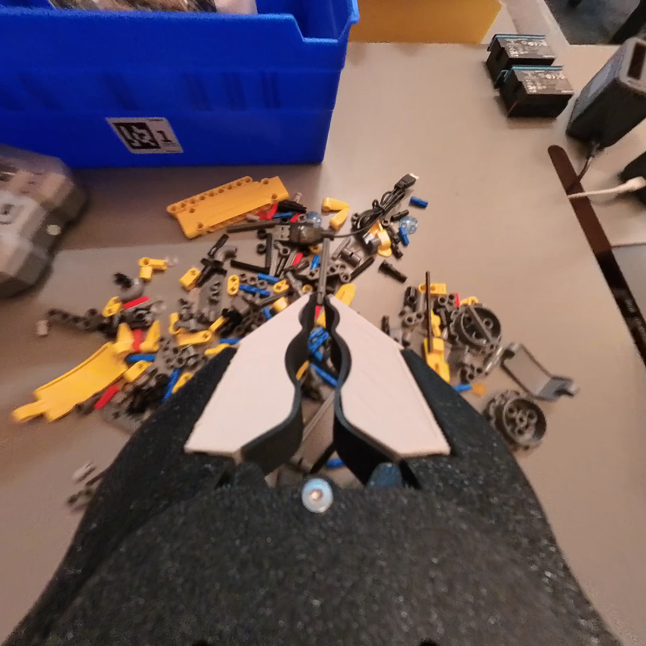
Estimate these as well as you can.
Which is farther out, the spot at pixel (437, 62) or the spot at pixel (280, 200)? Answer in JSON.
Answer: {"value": "spot at pixel (437, 62)"}
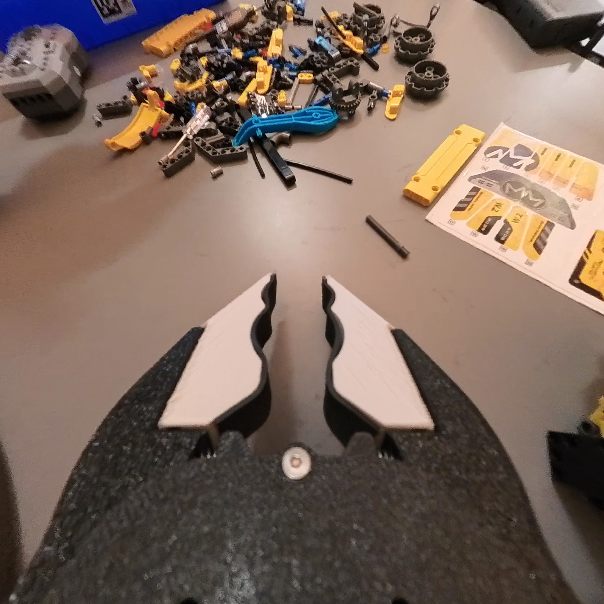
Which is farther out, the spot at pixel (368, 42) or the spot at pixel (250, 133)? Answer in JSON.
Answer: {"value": "spot at pixel (368, 42)"}
